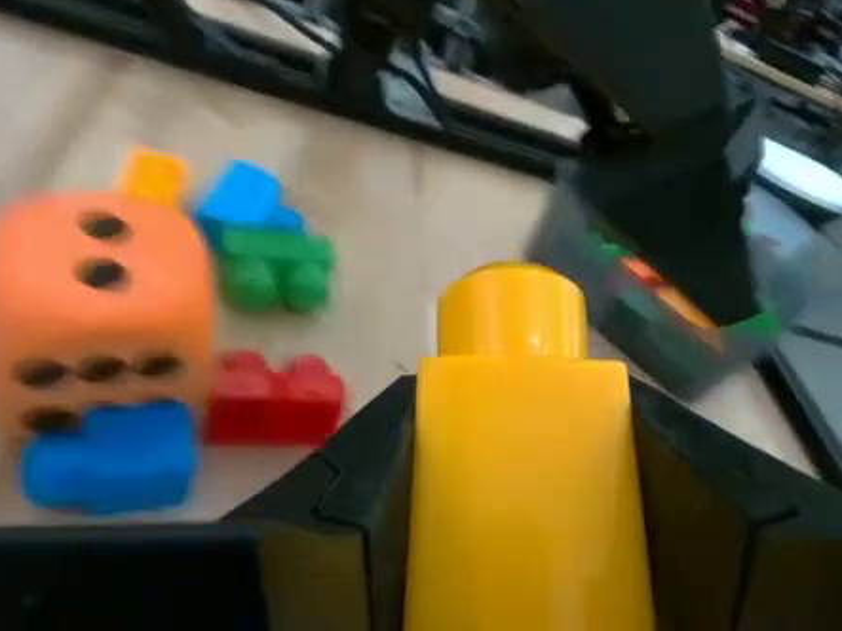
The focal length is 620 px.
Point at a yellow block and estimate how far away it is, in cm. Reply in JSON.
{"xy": [153, 177], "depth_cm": 36.7}
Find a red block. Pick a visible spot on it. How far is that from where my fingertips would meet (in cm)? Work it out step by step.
Where the fingertips would meet: pixel (509, 395), depth ≈ 10.9 cm
Red block: pixel (276, 409), depth ≈ 28.3 cm
Forward = object depth - fingertip depth = 28.3 - 10.9 = 17.4 cm
Right of the fingertips ≈ -9.0 cm
Down from the fingertips ≈ 3.6 cm
Straight-line distance = sqrt(forward^2 + right^2 + down^2) = sqrt(17.4^2 + (-9.0)^2 + 3.6^2) = 19.9 cm
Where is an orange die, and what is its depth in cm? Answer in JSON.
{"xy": [97, 286], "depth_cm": 22.5}
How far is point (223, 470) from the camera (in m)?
0.279
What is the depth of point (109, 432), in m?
0.239
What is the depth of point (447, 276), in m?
0.446
